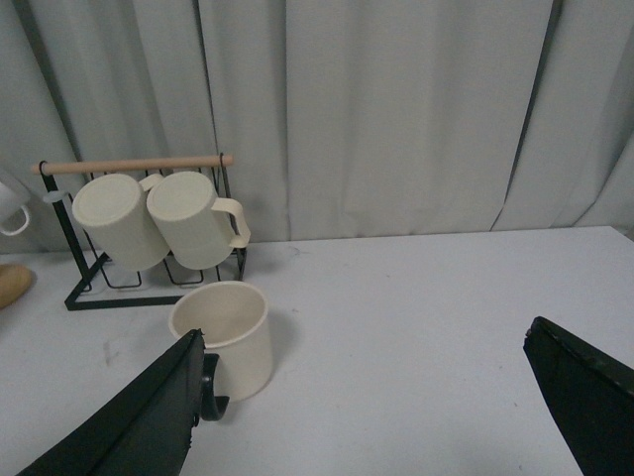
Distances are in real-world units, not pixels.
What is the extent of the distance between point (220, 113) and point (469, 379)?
1.399ft

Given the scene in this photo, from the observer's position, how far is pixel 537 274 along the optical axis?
1.851 feet

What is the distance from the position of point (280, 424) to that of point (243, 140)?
356 mm

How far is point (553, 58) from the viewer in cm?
48.8

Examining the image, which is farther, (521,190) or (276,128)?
(521,190)

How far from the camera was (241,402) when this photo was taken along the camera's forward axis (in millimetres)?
391

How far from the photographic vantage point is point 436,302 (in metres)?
0.515

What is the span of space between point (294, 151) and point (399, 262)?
0.226 meters

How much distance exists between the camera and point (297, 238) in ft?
2.136

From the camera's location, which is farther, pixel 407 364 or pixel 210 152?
pixel 210 152

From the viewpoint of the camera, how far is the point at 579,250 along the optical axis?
0.615 m

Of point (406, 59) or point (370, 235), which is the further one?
point (370, 235)

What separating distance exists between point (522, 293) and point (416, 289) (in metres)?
0.141

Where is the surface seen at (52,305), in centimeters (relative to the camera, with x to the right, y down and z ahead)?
(-35.7, 8.5, 52.7)

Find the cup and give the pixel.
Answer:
[233,332]

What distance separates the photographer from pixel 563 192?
0.616 meters

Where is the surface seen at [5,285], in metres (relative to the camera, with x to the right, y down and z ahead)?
(-0.428, 0.058, 0.535)

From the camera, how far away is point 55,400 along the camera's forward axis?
395 mm
